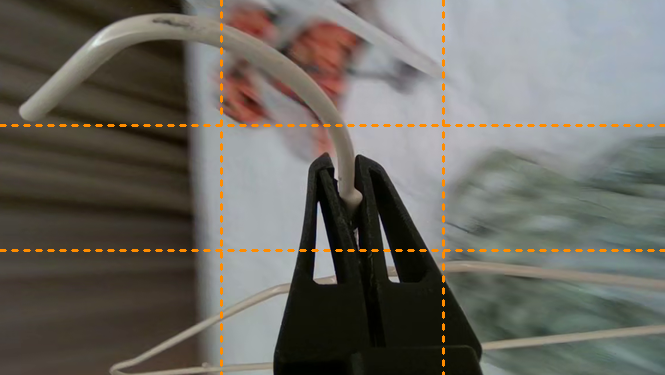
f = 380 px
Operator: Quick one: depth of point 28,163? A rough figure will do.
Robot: Along the camera's viewing axis, point 28,163 is 117 cm out.
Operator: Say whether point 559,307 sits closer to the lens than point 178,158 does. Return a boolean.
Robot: true
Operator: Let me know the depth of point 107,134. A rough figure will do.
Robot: Seen from the camera, point 107,134 lies at a depth of 139 cm.
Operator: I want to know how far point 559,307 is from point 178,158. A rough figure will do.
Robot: The distance separating point 559,307 and point 178,158 is roughly 151 cm.
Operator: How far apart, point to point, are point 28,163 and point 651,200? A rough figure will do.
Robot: Measured point to point, point 28,163 and point 651,200 are 153 cm apart.
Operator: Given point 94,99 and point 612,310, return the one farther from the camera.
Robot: Between point 94,99 and point 612,310, the one lying at greater depth is point 94,99.
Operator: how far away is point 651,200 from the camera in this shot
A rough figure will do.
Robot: From the lens, point 651,200 is about 35 cm away.
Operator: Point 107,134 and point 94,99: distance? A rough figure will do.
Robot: The vector from point 107,134 to point 94,99 has a length of 14 cm.
